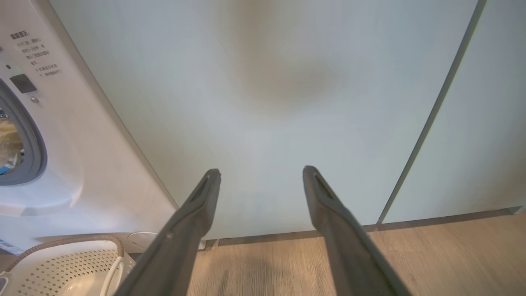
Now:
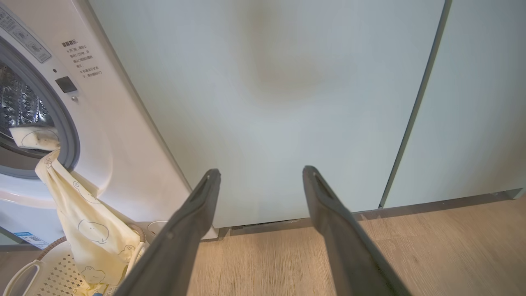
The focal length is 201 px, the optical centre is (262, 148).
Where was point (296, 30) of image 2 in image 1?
[301, 28]
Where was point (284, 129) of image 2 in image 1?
[281, 142]
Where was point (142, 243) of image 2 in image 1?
[120, 258]
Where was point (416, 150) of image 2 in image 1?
[423, 167]
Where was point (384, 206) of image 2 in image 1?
[383, 221]
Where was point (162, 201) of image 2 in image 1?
[143, 213]
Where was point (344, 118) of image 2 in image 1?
[350, 132]
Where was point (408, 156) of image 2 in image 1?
[414, 172]
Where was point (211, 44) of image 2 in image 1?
[195, 41]
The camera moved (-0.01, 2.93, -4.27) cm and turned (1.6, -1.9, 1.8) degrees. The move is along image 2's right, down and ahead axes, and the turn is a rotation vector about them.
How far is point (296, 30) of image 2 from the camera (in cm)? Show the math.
Same point in image 1: (301, 28)
Lens distortion: small
Corrected for the turn = (301, 28) rotated by (-1.6, 1.9, -1.8) degrees = (304, 33)
Disparity in x = 304 − 296 = 8 px, too small to triangulate
Depth ≈ 23.4 cm
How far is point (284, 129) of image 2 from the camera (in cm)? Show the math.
Same point in image 1: (281, 142)
Lens distortion: small
Corrected for the turn = (281, 142) rotated by (-1.6, 1.9, -1.8) degrees = (288, 147)
Disparity in y = 147 − 129 = 18 px
Pixels from centre = 147 − 148 = -1 px
Depth = (focal length × move down − pixels from centre × move ahead) ÷ disparity = (201 × 2.93 − (-1) × (-4.27)) ÷ 18 = (588.93 − 4.27) ÷ 18 = 584.66 ÷ 18 = 32.5 cm
